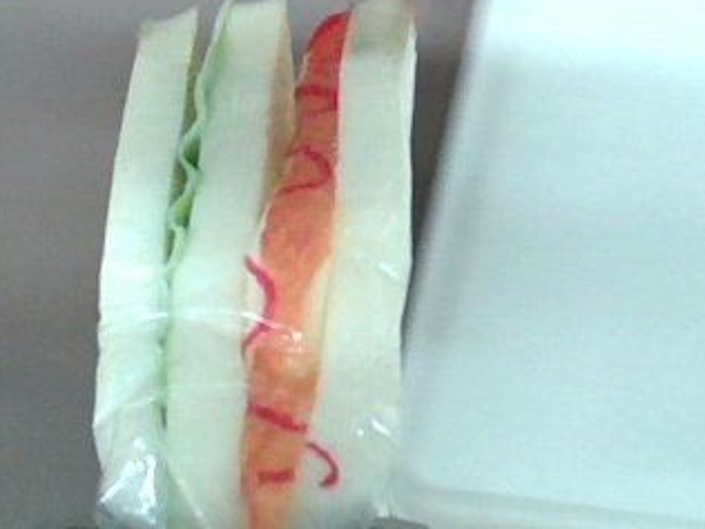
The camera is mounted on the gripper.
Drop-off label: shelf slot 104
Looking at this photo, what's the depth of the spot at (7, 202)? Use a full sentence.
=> In this image, the depth of the spot at (7, 202) is roughly 31.1 centimetres.
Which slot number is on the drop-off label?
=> Slot 104
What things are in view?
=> A sandwich in clear wrap and a smooth white object with a raised edge, on a grey surface.
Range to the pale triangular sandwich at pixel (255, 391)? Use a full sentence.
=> The pale triangular sandwich at pixel (255, 391) lies at roughly 12.2 centimetres from the camera.
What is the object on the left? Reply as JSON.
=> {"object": "wrapped sandwich"}
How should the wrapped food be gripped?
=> Hold it gently by its sides, since the soft bread could get squashed.
